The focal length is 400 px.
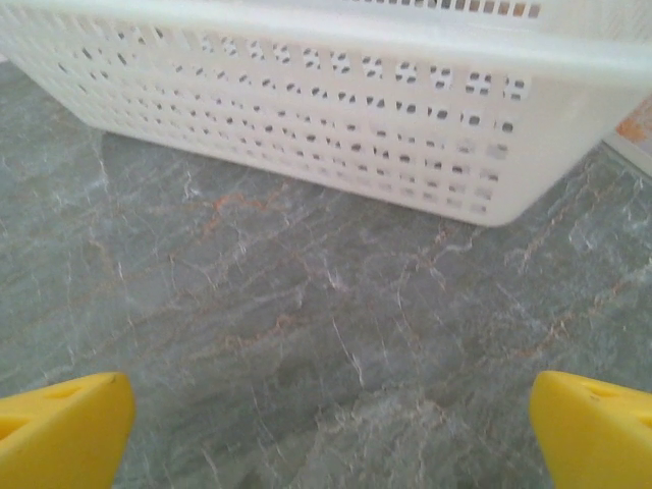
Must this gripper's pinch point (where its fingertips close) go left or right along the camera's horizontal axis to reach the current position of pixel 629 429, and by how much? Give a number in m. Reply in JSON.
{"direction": "right", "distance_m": 0.049}

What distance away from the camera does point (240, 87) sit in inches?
6.20

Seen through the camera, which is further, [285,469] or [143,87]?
[143,87]

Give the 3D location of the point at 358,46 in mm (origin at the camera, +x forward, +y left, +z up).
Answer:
(105, -7, 52)

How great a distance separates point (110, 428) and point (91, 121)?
229mm

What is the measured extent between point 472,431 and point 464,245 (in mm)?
82

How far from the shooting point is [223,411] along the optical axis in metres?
0.150

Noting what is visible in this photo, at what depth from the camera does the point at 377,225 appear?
198 millimetres

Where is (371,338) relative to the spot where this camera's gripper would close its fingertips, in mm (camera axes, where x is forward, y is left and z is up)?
(69, -16, -4)

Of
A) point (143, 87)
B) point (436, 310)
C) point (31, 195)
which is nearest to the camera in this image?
point (436, 310)

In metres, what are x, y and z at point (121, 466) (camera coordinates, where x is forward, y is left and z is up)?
(0.141, 0.074, -0.080)

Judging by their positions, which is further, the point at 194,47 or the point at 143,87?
the point at 143,87

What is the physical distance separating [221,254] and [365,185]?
77 mm

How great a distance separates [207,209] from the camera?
0.215 meters

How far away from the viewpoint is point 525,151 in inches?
5.17

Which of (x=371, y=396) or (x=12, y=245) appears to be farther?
(x=12, y=245)

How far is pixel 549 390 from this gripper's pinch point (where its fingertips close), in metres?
0.048

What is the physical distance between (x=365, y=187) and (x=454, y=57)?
0.098 metres

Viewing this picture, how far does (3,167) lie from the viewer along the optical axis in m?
0.255

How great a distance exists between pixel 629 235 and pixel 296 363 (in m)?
0.161

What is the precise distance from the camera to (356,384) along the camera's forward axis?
0.497 feet

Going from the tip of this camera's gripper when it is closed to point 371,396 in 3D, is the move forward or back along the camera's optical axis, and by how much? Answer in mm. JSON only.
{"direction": "forward", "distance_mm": 55}

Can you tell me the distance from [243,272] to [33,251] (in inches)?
4.65

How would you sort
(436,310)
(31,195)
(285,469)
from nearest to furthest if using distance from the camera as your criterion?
(285,469) < (436,310) < (31,195)

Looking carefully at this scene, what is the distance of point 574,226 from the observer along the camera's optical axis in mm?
188

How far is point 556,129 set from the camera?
0.390 feet

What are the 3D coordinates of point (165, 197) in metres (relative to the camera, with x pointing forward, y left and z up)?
(0.224, 0.093, 0.025)
